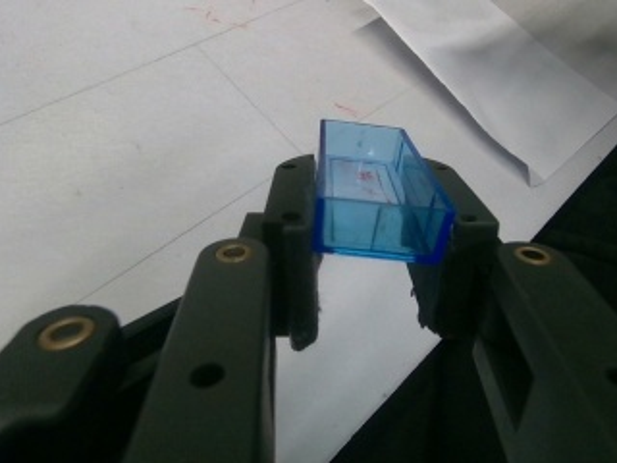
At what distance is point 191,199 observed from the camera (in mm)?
192

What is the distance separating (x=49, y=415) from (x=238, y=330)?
0.080 feet

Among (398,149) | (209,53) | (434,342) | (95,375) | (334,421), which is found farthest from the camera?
(209,53)

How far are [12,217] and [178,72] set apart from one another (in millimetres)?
105

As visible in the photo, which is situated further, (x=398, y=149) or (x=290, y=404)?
(x=290, y=404)

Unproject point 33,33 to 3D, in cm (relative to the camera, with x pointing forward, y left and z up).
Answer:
(21.9, 13.9, 10.0)

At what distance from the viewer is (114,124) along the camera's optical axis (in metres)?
0.20

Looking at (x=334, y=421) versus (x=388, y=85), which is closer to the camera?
(x=334, y=421)

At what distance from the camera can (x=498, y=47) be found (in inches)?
10.77

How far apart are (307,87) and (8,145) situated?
14.4cm

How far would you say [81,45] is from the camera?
0.22 metres

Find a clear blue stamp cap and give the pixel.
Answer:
(376, 193)

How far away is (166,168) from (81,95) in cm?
5.8

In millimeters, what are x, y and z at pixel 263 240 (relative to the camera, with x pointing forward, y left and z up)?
(89, 9, -2)

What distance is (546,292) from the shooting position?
0.07m

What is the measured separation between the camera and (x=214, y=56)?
232 mm

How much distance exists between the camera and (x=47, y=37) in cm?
21.9

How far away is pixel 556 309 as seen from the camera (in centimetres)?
6.5
